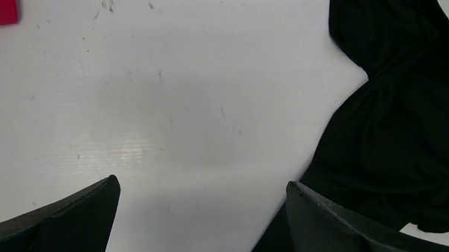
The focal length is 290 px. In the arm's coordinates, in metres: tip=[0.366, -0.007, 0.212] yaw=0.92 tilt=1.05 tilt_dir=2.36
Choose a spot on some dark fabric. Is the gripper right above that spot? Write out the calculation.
Dark fabric: pixel (382, 164)
Where the gripper would land: (171, 191)
Offset right in the picture: about 0.282 m
Offset up in the picture: about 0.040 m
Picture right, in the arm's axes = (cos(yaw), sin(yaw)) = (cos(0.92), sin(0.92)) = (0.606, 0.796)
Picture up, in the arm's axes = (-sin(yaw), cos(yaw)) = (-0.796, 0.606)
Move = offset right * picture right + offset up * picture up = 0.282 * (0.606, 0.796) + 0.040 * (-0.796, 0.606) = (0.139, 0.249) m
New position = tip + move = (0.366, -0.007) + (0.139, 0.249) = (0.505, 0.242) m
Distance to move = sqrt(0.139^2 + 0.249^2) = 0.285 m
Lined up (within 0.02 m)? 0.285 >= 0.02, so no
